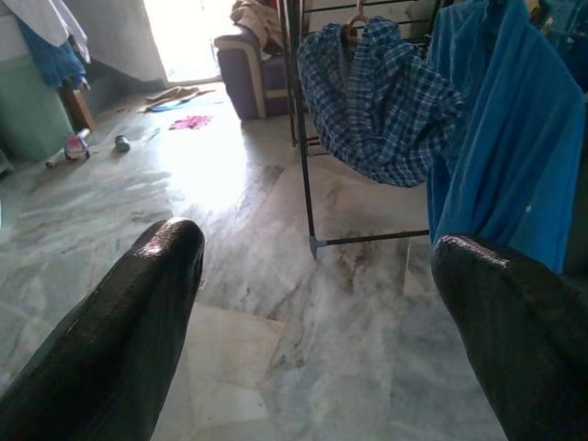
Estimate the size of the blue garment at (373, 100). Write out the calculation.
Real size ≈ 28.3 cm
Endpoints: (314, 34), (430, 164)
Size in pixels = √((430 − 314)² + (164 − 34)²) = 174 px
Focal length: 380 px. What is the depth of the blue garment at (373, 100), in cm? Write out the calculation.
Distance from the camera = focal length × real size ÷ size in pixels = 380 × 28.3 ÷ 174 = 61.8 cm
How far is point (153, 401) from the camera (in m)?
0.071
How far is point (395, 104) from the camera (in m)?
0.567
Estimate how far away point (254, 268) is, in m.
1.214
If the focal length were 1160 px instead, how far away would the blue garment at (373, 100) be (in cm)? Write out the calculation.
Distance from the camera = focal length × real size ÷ size in pixels = 1160 × 28.3 ÷ 174 = 188.7 cm
